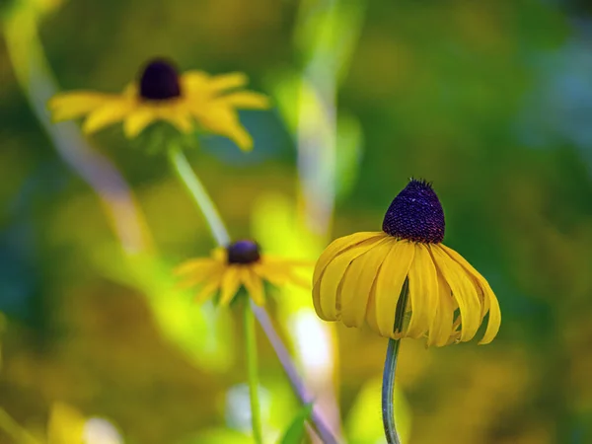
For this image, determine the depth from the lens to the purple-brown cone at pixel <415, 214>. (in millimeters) approximately 241 mm
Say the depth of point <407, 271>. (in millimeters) approximately 231 mm
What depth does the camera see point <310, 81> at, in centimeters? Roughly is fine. approximately 48 cm
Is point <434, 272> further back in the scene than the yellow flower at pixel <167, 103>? no
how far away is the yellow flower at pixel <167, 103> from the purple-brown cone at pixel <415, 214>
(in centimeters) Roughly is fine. approximately 15 cm
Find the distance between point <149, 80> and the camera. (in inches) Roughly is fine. approximately 14 in
